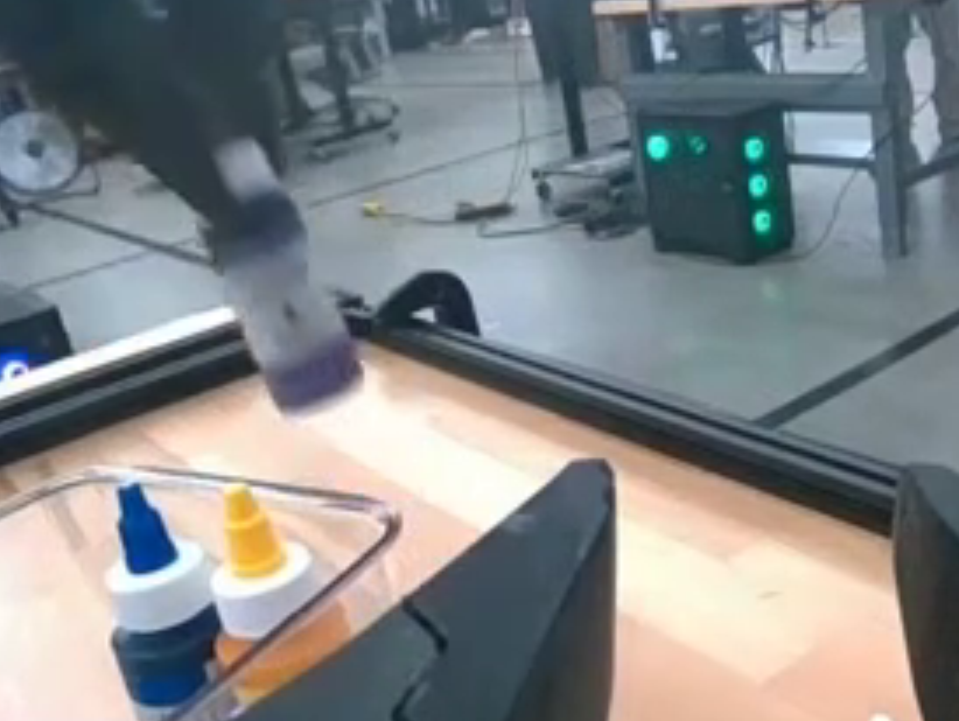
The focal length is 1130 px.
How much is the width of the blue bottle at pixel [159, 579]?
approx. 27 millimeters

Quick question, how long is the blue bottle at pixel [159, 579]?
approx. 58 millimeters

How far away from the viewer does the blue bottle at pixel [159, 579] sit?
approx. 312 millimeters

